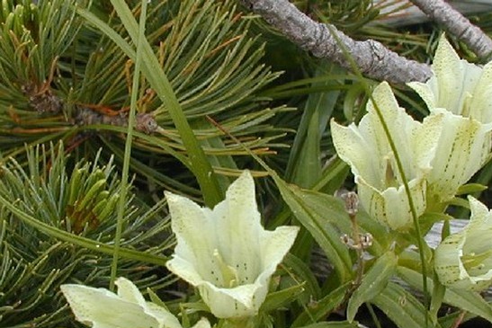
What's the distance from my viewpoint to the white gentian flower at pixel (227, 250) (mm)?
432mm
Determine whether the point at (375, 192) is positioned at a distance of less than 300mm from the camera. (yes/no)
no
Tell me the distance from the viewpoint to the point at (84, 104). Report lengths in mm.
543mm
What's the range from the camera to the point at (97, 209) (mm)?
476mm
Need depth of the point at (337, 250) from the camera. Report lengths in mm.
488mm
Using depth, how far is the point at (97, 209) from the white gentian flower at pixel (227, 250) (mm)?
69mm
